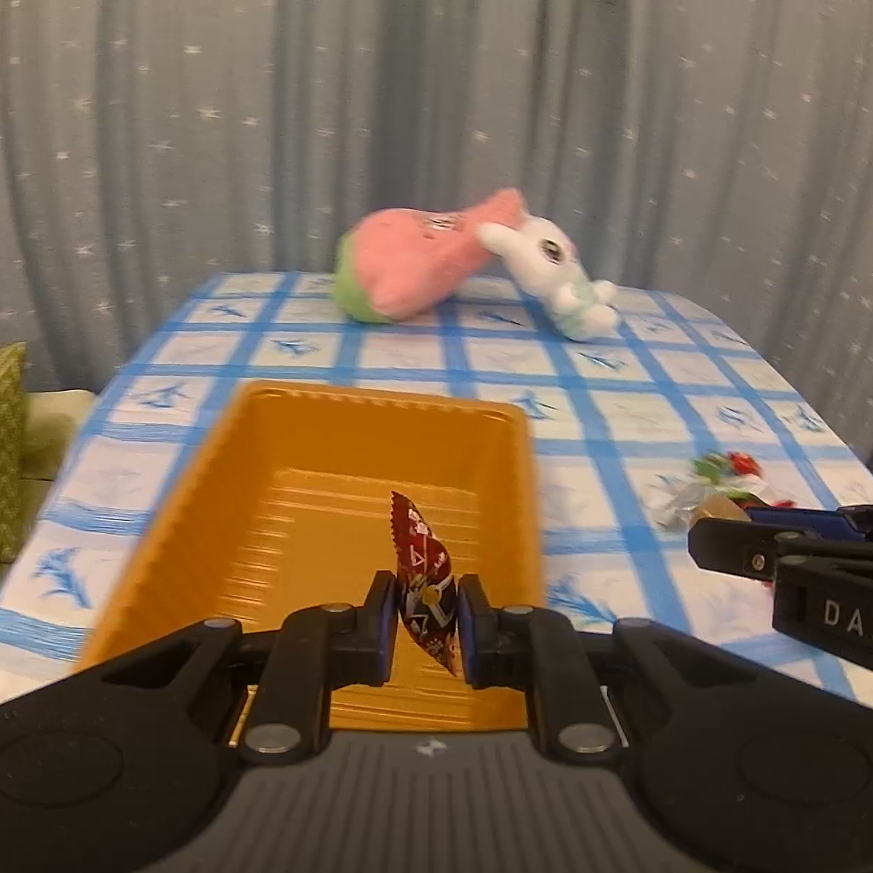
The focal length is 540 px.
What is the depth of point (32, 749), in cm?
4.6
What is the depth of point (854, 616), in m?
0.096
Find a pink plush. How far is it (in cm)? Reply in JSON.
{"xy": [424, 263], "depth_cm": 57.2}
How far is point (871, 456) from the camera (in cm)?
103.2
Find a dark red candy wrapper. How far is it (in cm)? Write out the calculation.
Location: (422, 583)
Endpoints: (398, 585), (455, 579)
Span in pixels = √((455 - 398)² + (585 - 579)²) = 57 px
Physical span ≈ 1.5 cm
Depth = focal length × physical span / span in pixels = 540 × 1.5 / 57 = 14.2 cm
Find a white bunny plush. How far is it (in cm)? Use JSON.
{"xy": [560, 277], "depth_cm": 57.2}
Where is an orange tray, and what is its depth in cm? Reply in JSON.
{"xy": [273, 460], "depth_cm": 40.3}
